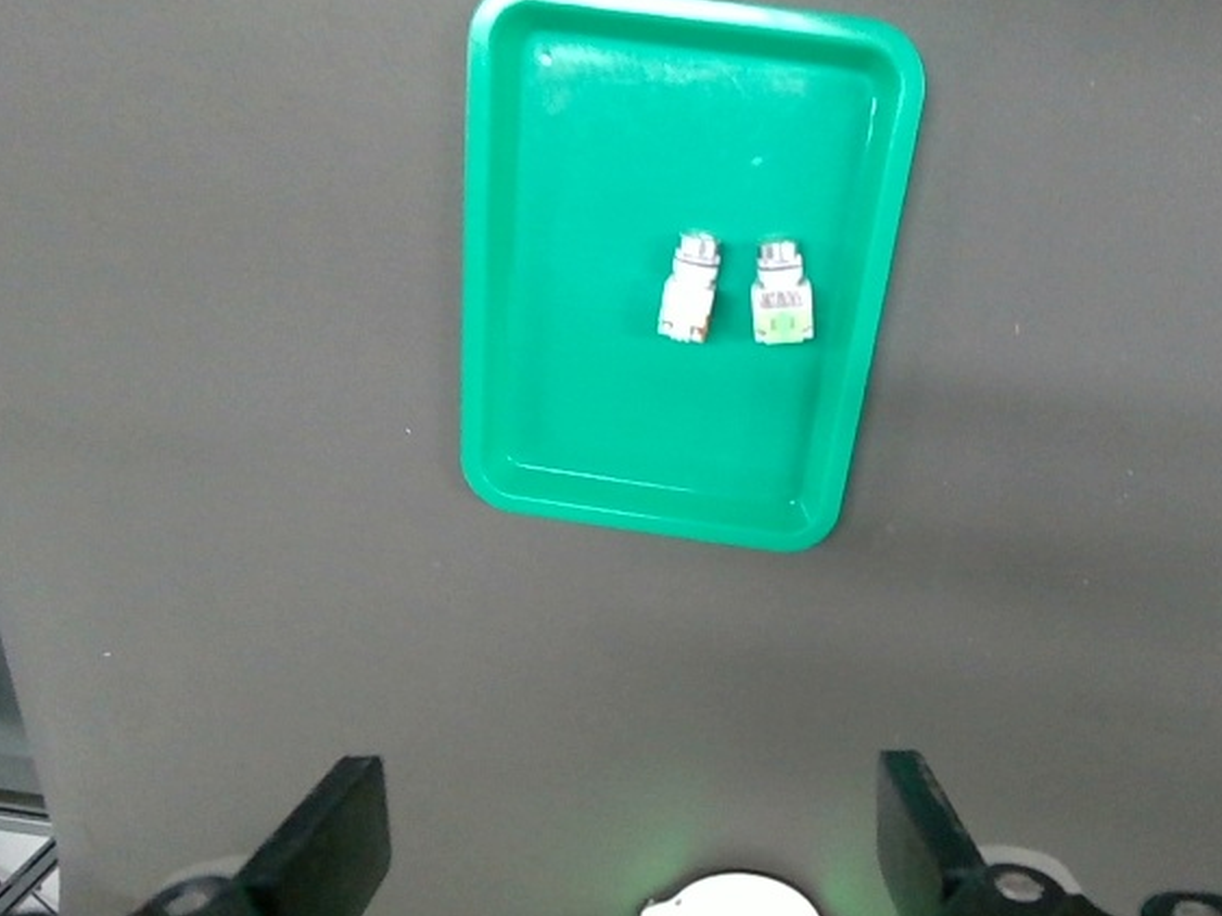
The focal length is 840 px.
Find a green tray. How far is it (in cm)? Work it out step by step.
Location: (634, 118)
Edge pixels: (464, 241), (884, 292)
Apparent size = sqrt((884 - 464)^2 + (292 - 241)^2) = 423 px
Real size: about 26.3 cm
Distance = focal length * real size / apparent size = 840 * 26.3 / 423 = 52.2 cm
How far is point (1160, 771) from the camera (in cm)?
66.5
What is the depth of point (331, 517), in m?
0.647
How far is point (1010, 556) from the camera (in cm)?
60.6
